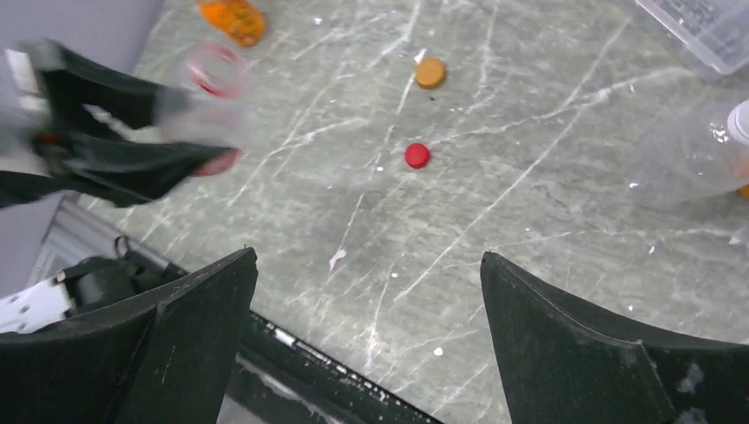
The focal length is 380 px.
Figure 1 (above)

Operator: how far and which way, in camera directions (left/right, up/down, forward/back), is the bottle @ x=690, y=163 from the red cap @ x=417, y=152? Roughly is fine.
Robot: right: 0.19 m; down: 0.04 m; back: 0.20 m
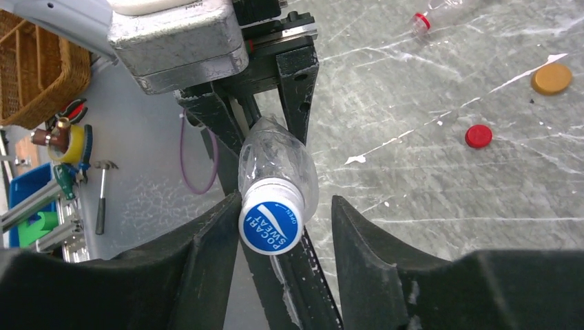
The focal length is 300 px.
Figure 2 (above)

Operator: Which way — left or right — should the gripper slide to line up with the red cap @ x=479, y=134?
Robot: right
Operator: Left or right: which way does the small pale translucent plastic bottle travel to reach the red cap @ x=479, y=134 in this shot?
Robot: right
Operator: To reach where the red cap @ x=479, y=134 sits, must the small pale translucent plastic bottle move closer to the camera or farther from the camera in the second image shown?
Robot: farther
